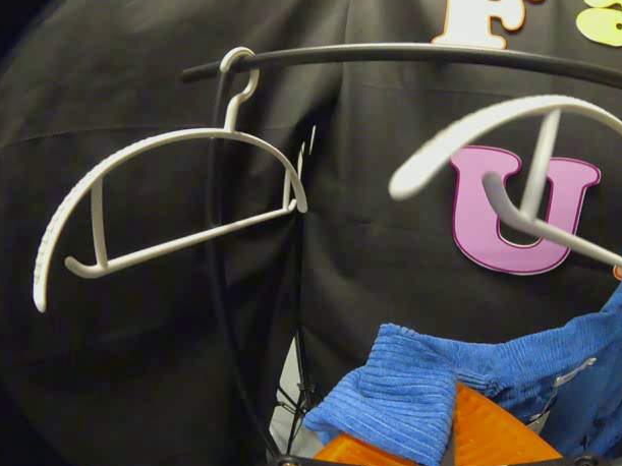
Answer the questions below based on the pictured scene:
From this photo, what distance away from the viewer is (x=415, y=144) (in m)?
0.642

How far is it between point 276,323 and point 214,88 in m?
0.595

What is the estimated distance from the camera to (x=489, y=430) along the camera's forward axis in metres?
0.078

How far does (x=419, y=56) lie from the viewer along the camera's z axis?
0.638 ft

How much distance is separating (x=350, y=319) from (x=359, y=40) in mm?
796

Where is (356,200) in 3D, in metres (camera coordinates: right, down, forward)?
(0.102, -0.082, 0.726)

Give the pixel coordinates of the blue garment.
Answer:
[497, 360]

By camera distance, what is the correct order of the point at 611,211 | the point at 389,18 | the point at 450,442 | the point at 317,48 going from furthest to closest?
the point at 389,18 → the point at 611,211 → the point at 317,48 → the point at 450,442

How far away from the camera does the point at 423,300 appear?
67.6cm

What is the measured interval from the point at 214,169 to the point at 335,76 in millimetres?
567

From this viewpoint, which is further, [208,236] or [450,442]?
[208,236]

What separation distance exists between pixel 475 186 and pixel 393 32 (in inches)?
19.21

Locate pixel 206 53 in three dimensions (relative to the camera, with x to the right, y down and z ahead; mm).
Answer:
(-226, -348, 487)

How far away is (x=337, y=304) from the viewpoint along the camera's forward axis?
790 mm

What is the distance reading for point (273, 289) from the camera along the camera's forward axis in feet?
2.459

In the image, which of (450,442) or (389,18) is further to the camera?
(389,18)

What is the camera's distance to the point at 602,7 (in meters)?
0.337

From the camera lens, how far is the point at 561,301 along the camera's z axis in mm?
509
